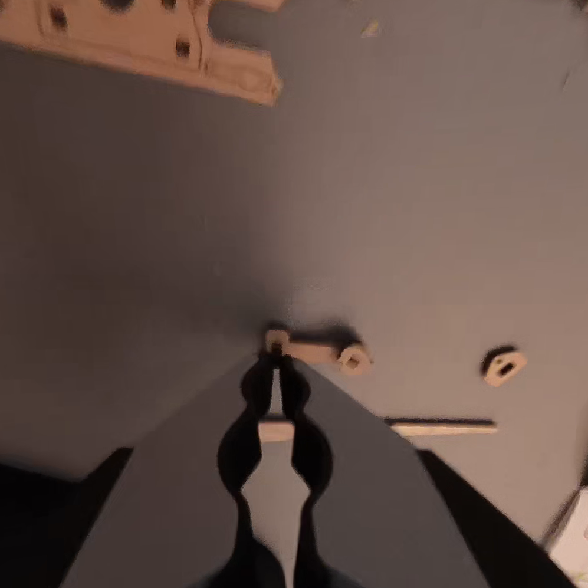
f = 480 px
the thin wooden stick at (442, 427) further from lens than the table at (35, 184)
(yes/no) yes
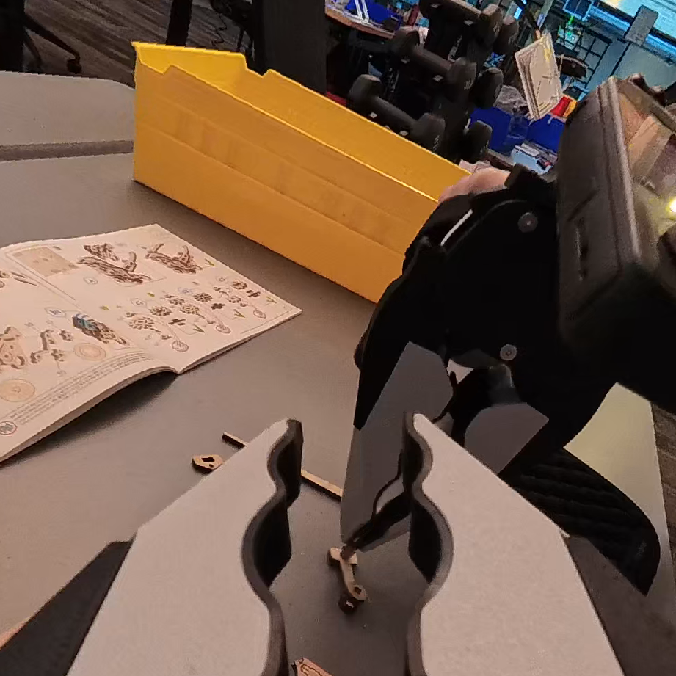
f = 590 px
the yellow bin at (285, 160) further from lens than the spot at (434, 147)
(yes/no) no
